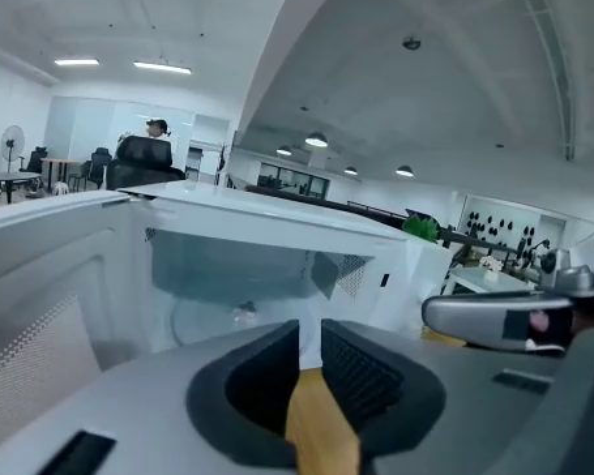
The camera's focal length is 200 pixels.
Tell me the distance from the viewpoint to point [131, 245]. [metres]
0.145 metres from the camera.

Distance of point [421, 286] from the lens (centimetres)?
Its depth is about 25.2 centimetres.

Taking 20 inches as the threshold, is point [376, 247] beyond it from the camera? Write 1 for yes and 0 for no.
0

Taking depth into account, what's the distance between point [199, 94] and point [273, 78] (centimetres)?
Around 286.3 centimetres, point to point.

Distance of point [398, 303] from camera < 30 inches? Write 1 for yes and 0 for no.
1

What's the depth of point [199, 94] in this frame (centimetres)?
I'd say 336.3 centimetres.

